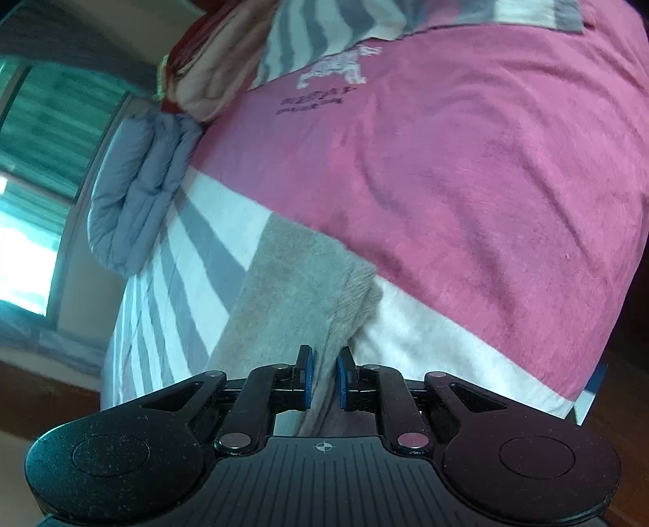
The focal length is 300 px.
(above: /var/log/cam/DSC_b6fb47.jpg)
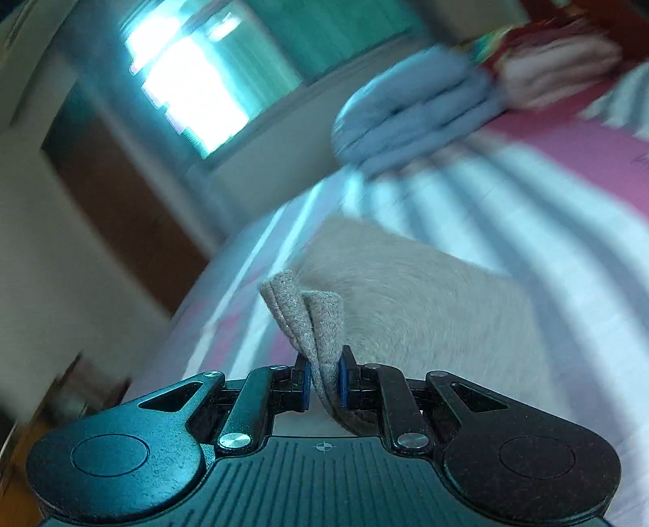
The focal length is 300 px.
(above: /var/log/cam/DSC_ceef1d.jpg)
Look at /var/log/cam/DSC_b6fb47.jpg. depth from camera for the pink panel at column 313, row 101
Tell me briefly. 0.336 m, roughly.
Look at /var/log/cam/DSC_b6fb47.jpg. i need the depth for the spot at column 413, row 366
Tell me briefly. Approximately 0.150 m.
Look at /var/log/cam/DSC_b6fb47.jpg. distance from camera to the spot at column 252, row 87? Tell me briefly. Depth: 0.588 m.
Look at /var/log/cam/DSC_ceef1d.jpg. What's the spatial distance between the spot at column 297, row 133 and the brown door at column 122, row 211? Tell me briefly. Close to 1.437 m.
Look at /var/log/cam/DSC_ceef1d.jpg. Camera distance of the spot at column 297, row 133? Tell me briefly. That's 1.601 m.
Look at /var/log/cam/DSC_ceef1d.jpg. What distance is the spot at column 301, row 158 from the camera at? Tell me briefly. Around 1.664 m.
